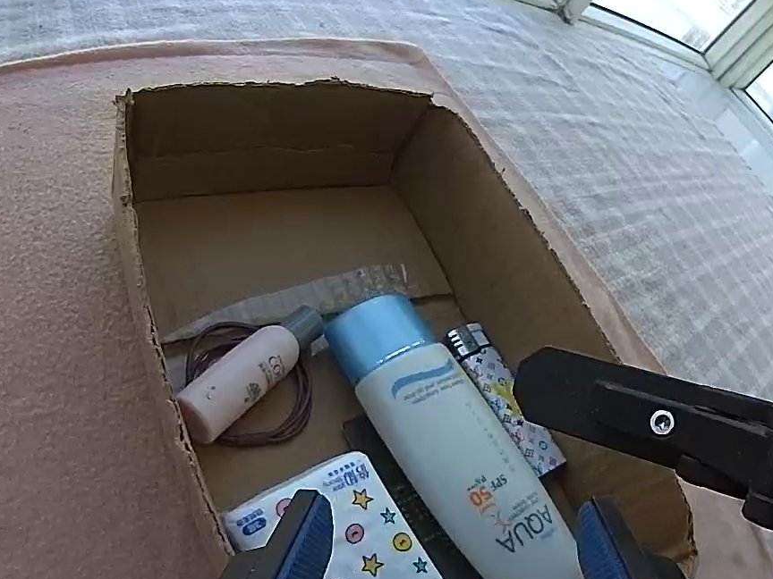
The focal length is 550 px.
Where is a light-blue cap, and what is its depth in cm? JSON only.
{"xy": [374, 331], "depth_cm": 22.0}
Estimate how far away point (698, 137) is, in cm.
73.4
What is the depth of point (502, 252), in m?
0.26
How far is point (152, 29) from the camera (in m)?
0.29
